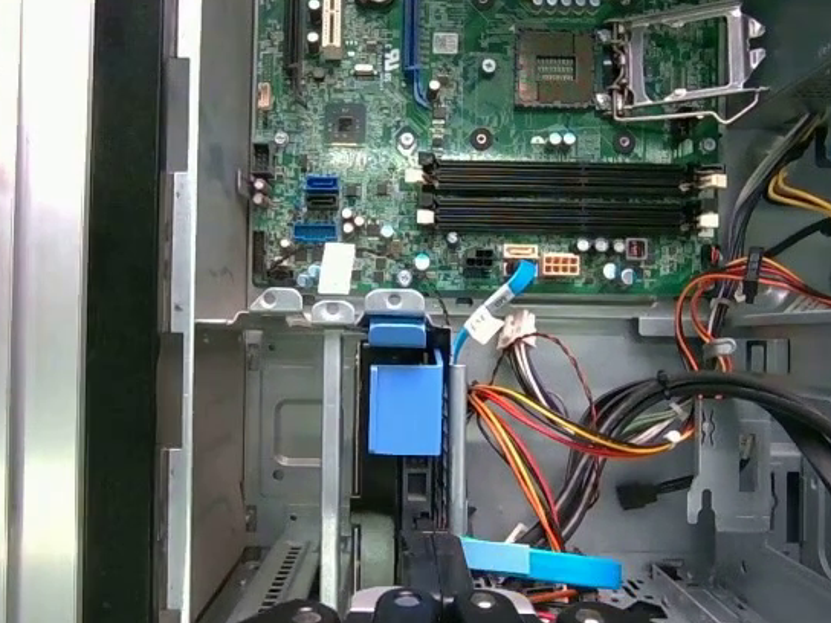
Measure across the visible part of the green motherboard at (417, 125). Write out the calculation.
Real size ≈ 24.1 cm
Endpoints: (255, 125), (717, 125)
Size in the image = 717 - 255 = 462 px
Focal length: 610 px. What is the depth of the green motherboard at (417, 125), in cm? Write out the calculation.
Depth = focal length · real size / size in the image = 610 · 24.1 / 462 = 31.8 cm
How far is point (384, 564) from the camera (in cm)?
17.8
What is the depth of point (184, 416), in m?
0.17
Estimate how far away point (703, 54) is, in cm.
31.4
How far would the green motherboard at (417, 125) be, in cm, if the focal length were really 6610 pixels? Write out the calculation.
Depth = focal length · real size / size in the image = 6610 · 24.1 / 462 = 344.8 cm
